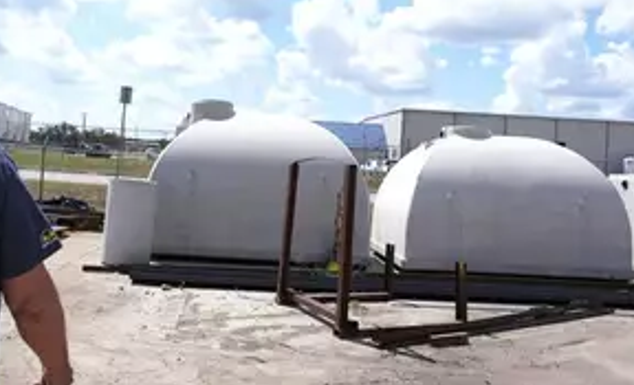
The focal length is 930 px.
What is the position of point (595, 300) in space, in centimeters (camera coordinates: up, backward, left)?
(-159, -1422, -412)

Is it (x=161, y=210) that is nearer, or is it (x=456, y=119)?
(x=161, y=210)

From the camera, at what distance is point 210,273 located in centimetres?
1398

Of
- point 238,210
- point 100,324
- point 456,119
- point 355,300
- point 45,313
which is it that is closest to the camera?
point 45,313

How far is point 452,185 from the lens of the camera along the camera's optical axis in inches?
641

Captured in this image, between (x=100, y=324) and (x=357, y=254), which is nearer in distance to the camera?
(x=100, y=324)

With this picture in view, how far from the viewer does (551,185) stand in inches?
646

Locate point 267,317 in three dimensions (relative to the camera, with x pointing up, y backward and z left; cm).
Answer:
(-153, -1147, 61)

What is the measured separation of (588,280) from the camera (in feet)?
53.0

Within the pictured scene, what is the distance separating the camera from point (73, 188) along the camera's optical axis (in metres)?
31.7

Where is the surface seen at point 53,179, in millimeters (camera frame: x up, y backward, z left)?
(514, -36341, 10400)

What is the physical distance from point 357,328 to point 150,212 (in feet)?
17.9

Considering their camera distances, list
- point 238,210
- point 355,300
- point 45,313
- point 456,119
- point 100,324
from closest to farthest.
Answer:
point 45,313 → point 100,324 → point 355,300 → point 238,210 → point 456,119

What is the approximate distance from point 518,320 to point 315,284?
3.22 meters

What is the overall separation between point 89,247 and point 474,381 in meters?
10.2

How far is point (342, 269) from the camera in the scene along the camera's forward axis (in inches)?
421

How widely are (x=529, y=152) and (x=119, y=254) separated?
749 centimetres

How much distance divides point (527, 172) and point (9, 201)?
49.1ft

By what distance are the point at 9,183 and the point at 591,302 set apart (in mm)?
12881

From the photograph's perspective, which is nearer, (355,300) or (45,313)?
(45,313)

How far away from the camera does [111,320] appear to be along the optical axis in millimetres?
10650

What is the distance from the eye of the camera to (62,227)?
1982 cm

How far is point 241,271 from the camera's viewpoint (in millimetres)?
14232
